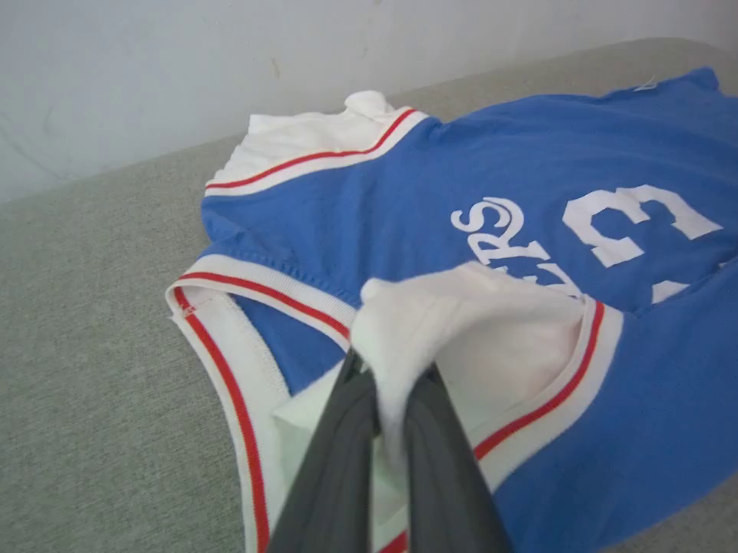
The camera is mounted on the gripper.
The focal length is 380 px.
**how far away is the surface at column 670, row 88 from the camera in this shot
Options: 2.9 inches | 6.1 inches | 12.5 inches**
12.5 inches

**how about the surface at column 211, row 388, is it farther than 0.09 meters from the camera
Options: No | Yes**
Yes

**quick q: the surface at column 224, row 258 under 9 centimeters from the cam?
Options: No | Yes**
No

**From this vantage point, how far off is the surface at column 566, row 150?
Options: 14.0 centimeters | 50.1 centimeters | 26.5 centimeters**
26.5 centimeters

